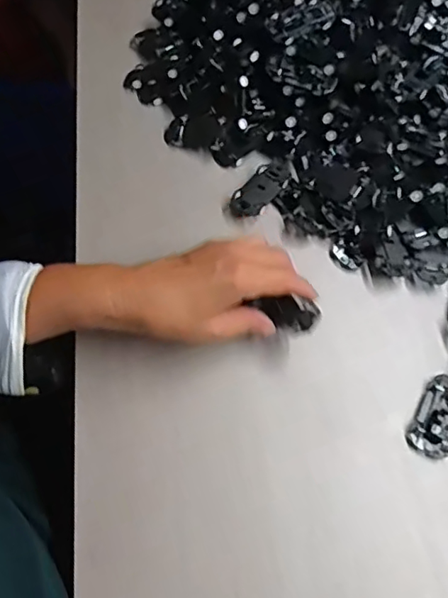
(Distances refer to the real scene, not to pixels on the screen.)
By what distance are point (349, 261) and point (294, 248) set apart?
1.93 inches

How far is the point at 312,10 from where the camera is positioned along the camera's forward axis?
19.82 inches

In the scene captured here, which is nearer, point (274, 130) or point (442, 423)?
point (442, 423)

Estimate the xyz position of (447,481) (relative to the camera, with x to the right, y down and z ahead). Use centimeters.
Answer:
(16.4, 13.5, 42.6)

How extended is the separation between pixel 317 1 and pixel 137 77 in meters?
0.193

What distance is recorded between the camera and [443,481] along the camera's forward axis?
1.397 ft

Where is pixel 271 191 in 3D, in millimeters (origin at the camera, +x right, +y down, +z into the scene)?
(43, -101, 509)

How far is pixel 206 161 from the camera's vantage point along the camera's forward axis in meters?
0.538

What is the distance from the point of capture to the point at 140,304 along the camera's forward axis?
371 millimetres

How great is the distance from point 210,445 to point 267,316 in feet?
0.359

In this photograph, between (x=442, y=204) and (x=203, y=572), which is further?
(x=442, y=204)

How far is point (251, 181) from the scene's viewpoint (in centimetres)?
51.3

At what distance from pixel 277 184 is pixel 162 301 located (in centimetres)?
20.0

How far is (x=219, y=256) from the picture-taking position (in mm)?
388

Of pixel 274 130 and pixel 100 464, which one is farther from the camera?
pixel 274 130

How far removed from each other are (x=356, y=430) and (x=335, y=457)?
0.026 meters

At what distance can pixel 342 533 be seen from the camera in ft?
1.329

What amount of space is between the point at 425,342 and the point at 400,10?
0.297 meters

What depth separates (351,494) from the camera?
0.412m

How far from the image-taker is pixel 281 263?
1.356ft

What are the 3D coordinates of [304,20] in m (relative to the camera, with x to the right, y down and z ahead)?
(0.072, -0.254, 0.497)
